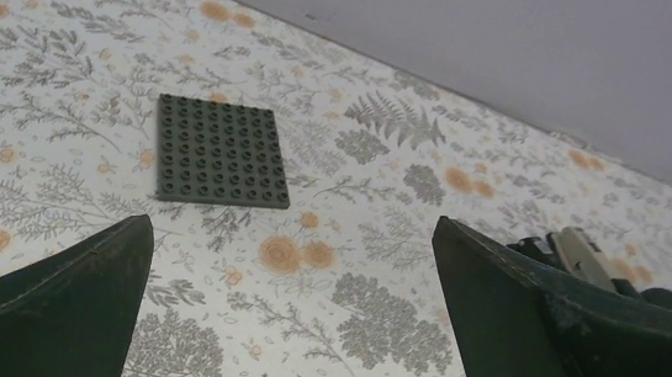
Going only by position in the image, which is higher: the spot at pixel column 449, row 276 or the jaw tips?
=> the jaw tips
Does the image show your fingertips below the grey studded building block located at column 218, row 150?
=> yes
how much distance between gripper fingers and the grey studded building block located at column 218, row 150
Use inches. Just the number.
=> 13.7
